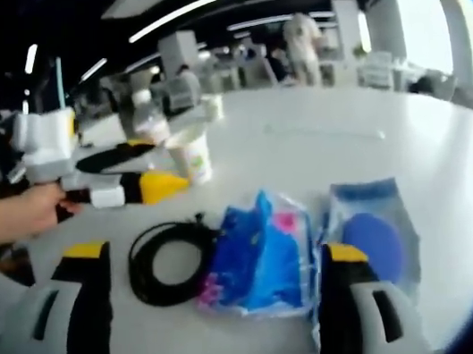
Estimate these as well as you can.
Q: In the real world, how long is the cup at (187, 147)? I need it in m. Leave out the unit.
A: 0.10
Q: how wide the cup at (187, 147) is? I need it in m. Leave out the unit.
A: 0.06
Q: Ranking the curved ceiling light strip at (181, 11) and the cup at (187, 147) by distance from the camera, which comes out farther?
A: curved ceiling light strip
